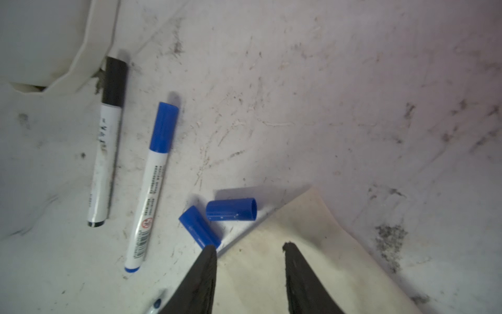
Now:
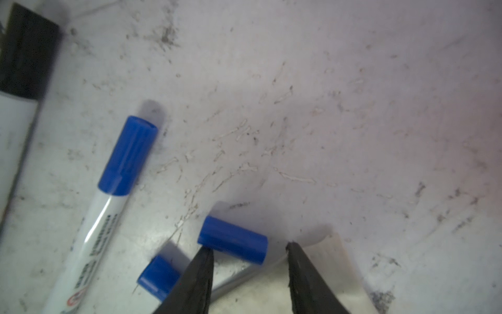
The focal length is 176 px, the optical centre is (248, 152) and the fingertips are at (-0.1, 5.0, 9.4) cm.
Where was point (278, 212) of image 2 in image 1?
[267, 155]
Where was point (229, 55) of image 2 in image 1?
[213, 46]
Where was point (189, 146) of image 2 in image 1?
[198, 116]
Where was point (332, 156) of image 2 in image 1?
[305, 98]
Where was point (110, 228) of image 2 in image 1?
[159, 175]
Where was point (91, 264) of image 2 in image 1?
[151, 200]
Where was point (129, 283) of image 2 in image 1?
[175, 219]
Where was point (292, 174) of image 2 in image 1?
[273, 121]
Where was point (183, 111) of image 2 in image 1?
[192, 93]
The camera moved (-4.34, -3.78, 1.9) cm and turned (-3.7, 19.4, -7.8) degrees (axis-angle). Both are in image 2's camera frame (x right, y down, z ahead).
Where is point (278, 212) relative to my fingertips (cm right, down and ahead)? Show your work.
In image 1: (267, 155)
Lens distortion: small
Corrected for the turn = (267, 155) rotated by (3.7, -19.4, 7.8) degrees = (207, 142)
Disparity in x = 207 − 278 = -71 px
Pixels from centre = 207 − 248 = -41 px
Depth = (focal length × move right − pixels from centre × move ahead) / disparity = (176 × (-4.34) − (-41) × 1.9) / (-71) = (-763.84 − (-77.9)) / (-71) = -685.94 / (-71) = 9.7 cm
Right of the camera ≈ 1.7 cm
Down from the camera ≈ 3.1 cm
From the fingertips = (right, down, depth) − fingertips = (1.7, 3.1, 9.7) − (-0.1, 5.0, 9.4) = (1.8, -1.9, 0.3) cm
Would the fingertips close on that exact spot? maybe
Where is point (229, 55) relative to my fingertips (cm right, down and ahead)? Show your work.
In image 1: (213, 46)
Lens distortion: small
Corrected for the turn = (213, 46) rotated by (3.7, -19.4, 7.8) degrees = (160, 6)
Disparity in x = 160 − 229 = -69 px
Pixels from centre = 160 − 248 = -88 px
Depth = (focal length × move right − pixels from centre × move ahead) / disparity = (176 × (-4.34) − (-88) × 1.9) / (-69) = (-763.84 − (-167.2)) / (-69) = -596.64 / (-69) = 8.6 cm
Right of the camera ≈ -0.9 cm
Down from the camera ≈ -4.5 cm
From the fingertips = (right, down, depth) − fingertips = (-0.9, -4.5, 8.6) − (-0.1, 5.0, 9.4) = (-0.8, -9.5, -0.8) cm
Would the fingertips close on that exact spot? no
